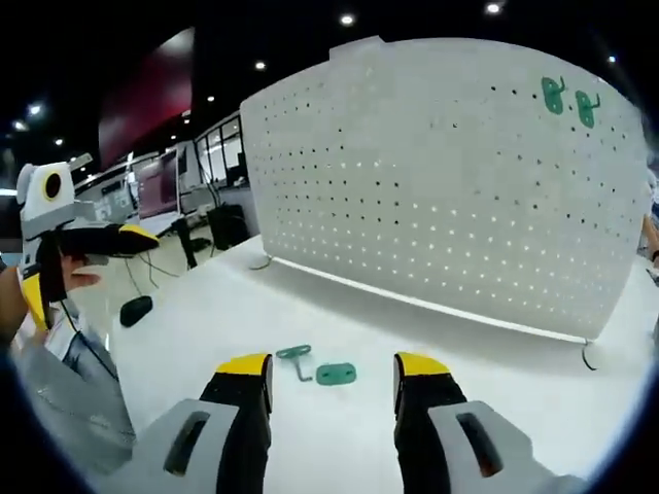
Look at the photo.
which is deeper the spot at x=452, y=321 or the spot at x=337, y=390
The spot at x=452, y=321
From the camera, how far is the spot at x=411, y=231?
273 mm
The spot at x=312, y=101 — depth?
265 mm
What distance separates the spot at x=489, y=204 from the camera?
196 mm
